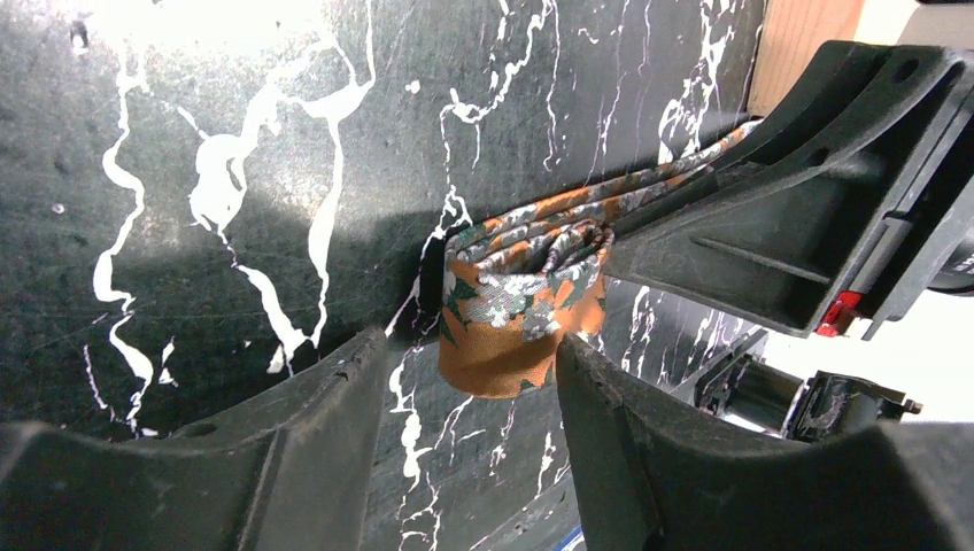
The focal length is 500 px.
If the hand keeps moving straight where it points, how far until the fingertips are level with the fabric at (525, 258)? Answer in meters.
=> approximately 0.034 meters
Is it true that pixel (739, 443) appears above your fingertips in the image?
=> no
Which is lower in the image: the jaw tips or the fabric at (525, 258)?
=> the jaw tips
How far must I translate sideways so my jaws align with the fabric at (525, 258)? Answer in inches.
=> 0.7 inches to the right
